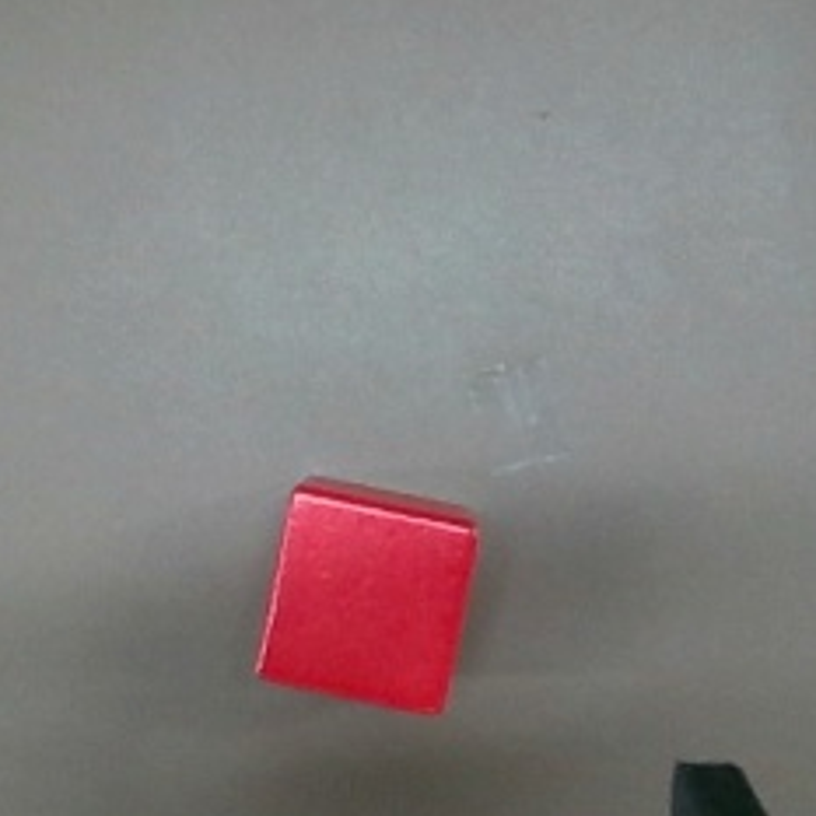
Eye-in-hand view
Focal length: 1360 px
- open gripper how much for the red block located at (376, 565)? No need to be exact.
- 2 inches
